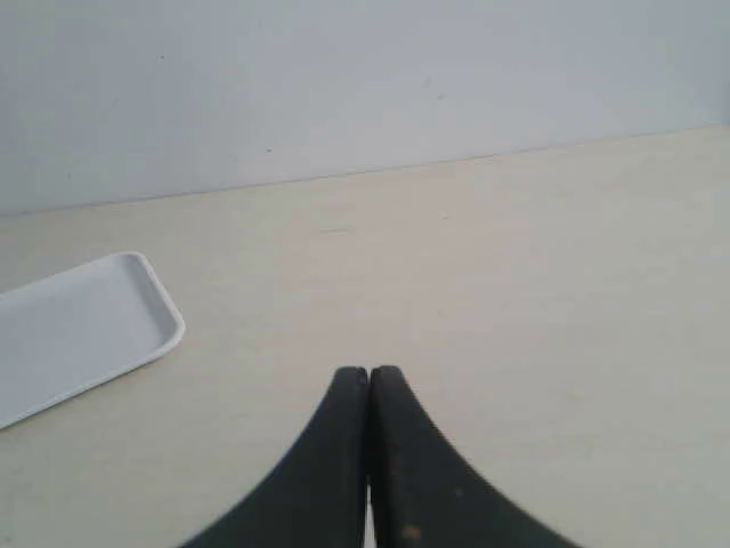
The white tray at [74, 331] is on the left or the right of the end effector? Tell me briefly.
Confirmed: left.
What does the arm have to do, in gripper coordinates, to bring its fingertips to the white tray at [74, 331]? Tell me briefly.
Shift 9.5 inches left, 6.1 inches down and 12.8 inches forward.
